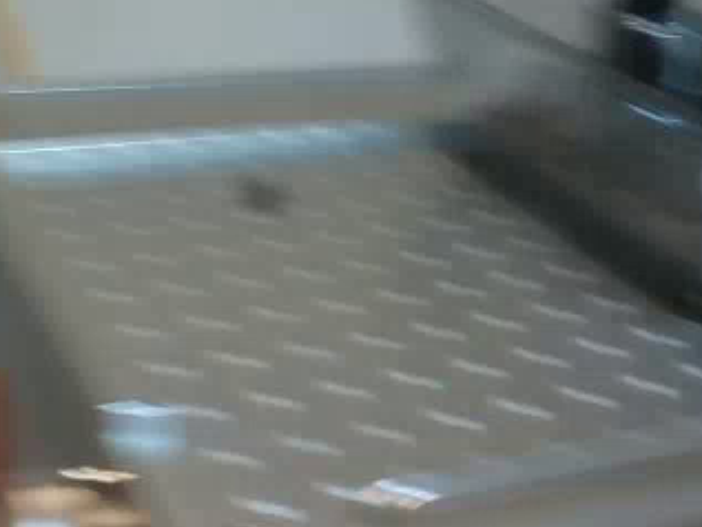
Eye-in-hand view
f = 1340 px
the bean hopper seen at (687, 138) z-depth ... 13.7 in.
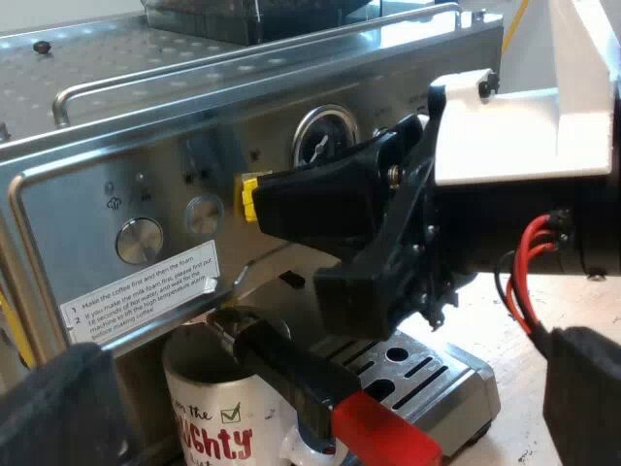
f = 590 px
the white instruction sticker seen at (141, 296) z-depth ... 9.6 in.
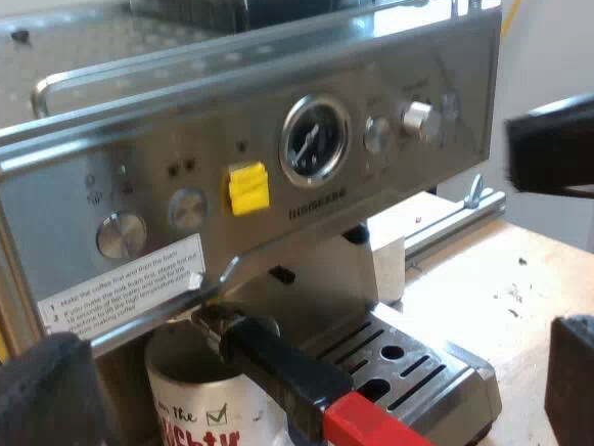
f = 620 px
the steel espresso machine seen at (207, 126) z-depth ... 9.8 in.
